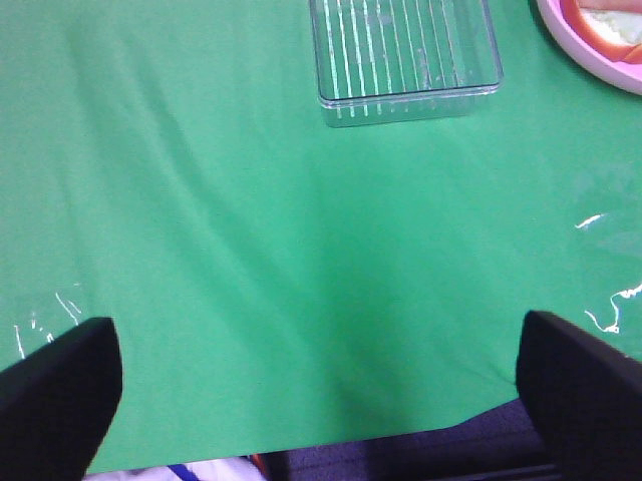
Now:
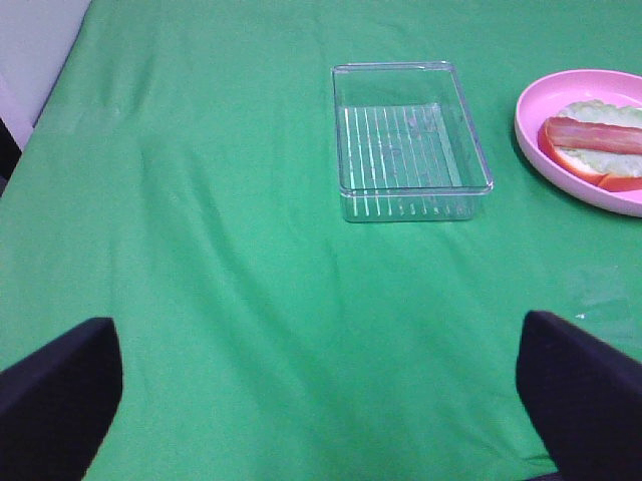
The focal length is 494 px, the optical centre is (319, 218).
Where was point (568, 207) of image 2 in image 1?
[586, 88]
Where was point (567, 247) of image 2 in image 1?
[579, 141]
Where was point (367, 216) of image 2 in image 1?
[353, 118]
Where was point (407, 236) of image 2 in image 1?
[400, 141]
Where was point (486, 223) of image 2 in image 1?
[490, 117]
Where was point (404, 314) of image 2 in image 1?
[397, 238]
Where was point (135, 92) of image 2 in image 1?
out of view
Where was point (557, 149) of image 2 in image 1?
[583, 12]
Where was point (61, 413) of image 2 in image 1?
on the gripper
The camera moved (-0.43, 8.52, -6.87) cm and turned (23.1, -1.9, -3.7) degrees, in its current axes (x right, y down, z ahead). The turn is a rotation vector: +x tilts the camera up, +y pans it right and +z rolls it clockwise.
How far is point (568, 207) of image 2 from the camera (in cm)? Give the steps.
In image 1: (586, 88)
Lens distortion: small
With the camera's turn undone = (586, 88) rotated by (-23.1, 1.9, 3.7) degrees = (605, 308)
Shift in y = 308 - 207 = 101 px
Pixels from centre = 308 - 218 = 90 px
Depth = (focal length · move down - pixels from centre · move ahead) / shift = (494 · 8.52 - 90 · (-6.87)) / 101 = (4208.88 - (-618.3)) / 101 = 4827.18 / 101 = 47.8 cm
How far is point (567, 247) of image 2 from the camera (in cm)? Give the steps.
In image 1: (579, 141)
Lens distortion: small
With the camera's turn undone = (579, 141) rotated by (-23.1, 1.9, 3.7) degrees = (606, 362)
Shift in y = 362 - 247 = 115 px
Pixels from centre = 362 - 218 = 144 px
Depth = (focal length · move down - pixels from centre · move ahead) / shift = (494 · 8.52 - 144 · (-6.87)) / 115 = (4208.88 - (-989.28)) / 115 = 5198.16 / 115 = 45.2 cm
